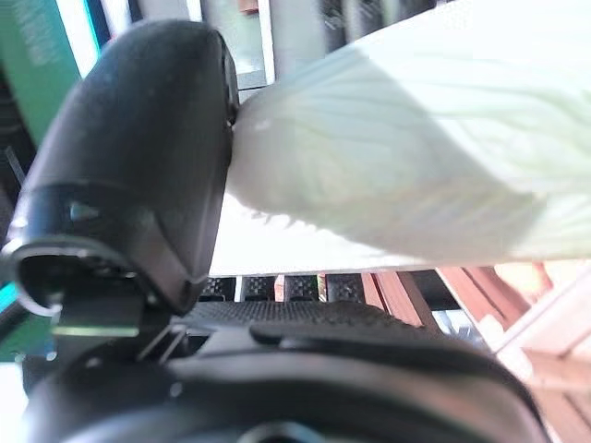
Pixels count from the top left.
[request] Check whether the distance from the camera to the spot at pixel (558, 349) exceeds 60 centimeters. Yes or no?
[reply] no
